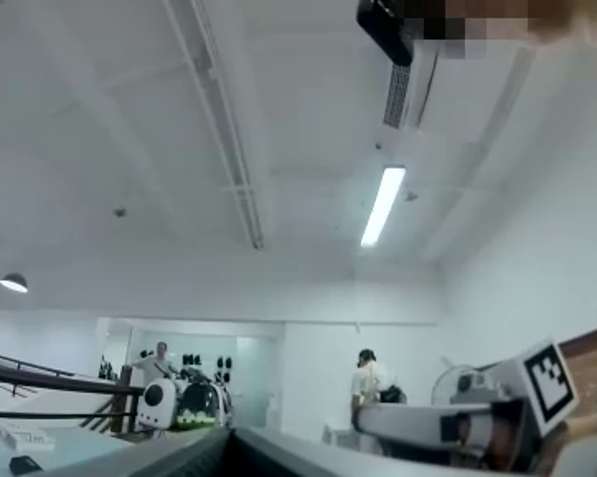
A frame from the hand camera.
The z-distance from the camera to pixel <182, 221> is 380 cm.
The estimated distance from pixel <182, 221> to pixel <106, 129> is 185 cm.
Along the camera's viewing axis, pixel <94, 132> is 230 cm out.
